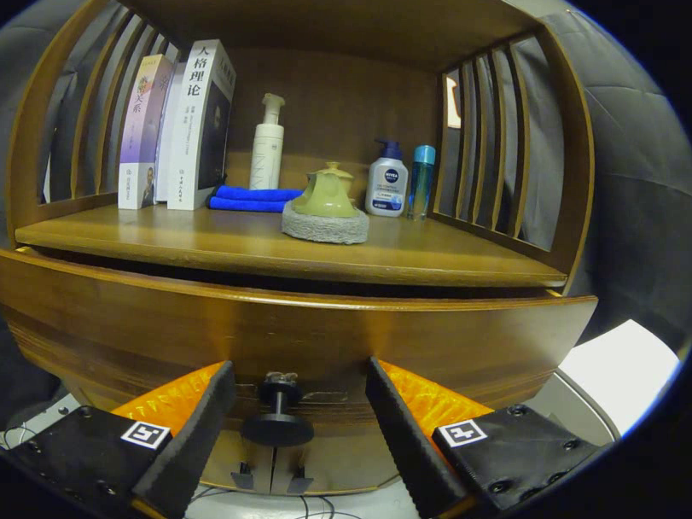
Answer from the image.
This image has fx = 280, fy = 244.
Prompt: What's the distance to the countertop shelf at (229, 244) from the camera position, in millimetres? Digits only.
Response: 166

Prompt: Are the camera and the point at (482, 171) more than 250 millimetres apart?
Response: Yes

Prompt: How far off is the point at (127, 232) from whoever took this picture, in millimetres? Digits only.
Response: 156

